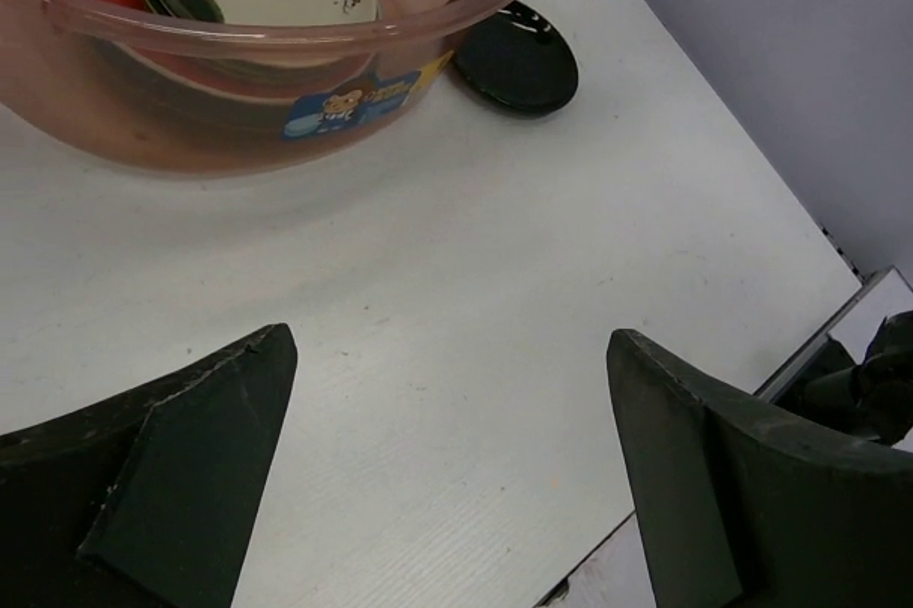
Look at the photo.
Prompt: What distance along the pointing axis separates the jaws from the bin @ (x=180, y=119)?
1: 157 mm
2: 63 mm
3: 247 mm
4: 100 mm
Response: 3

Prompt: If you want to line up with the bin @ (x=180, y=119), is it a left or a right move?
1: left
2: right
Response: 1

